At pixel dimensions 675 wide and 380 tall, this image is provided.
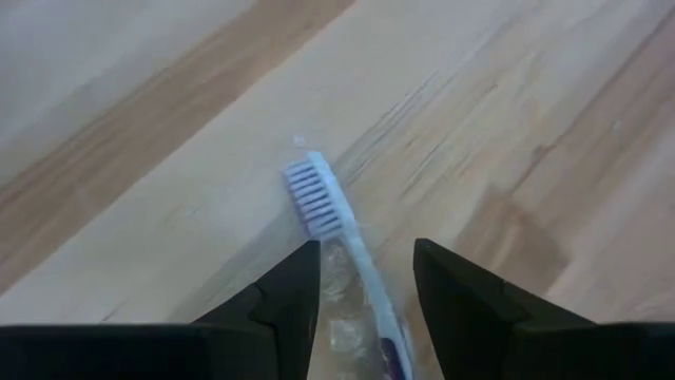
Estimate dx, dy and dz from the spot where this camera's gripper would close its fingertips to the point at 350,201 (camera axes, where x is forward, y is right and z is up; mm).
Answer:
(15, -6, 16)

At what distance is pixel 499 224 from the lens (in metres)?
0.13

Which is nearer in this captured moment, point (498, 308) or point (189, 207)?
point (498, 308)

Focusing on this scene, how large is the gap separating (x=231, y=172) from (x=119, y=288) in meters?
0.05

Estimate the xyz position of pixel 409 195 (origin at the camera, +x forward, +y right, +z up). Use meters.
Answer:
(0.126, 0.026, -0.001)

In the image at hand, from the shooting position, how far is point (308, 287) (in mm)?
81

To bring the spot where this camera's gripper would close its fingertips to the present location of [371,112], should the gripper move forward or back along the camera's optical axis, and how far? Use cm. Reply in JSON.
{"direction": "forward", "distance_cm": 2.3}

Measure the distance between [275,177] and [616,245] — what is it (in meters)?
0.13

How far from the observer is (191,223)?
0.392 feet

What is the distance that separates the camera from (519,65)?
0.14 metres

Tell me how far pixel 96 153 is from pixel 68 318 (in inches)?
2.23

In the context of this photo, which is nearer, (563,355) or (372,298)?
(563,355)

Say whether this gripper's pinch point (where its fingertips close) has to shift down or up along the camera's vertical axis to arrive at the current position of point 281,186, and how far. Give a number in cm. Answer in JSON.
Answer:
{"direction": "up", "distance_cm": 2.2}

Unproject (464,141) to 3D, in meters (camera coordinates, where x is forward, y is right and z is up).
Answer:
(0.132, 0.048, 0.020)

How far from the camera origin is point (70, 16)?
133mm

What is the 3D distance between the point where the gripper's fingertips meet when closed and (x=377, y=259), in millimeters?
13

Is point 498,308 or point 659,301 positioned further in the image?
point 659,301

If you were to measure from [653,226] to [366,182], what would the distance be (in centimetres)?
11.2

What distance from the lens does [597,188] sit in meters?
0.13

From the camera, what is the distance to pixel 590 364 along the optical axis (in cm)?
4.2

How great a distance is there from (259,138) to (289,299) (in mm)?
76

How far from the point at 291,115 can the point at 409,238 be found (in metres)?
0.06

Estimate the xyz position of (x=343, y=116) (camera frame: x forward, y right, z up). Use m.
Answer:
(0.132, 0.001, 0.029)

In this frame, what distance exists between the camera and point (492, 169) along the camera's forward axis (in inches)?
5.14

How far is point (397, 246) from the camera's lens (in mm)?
122
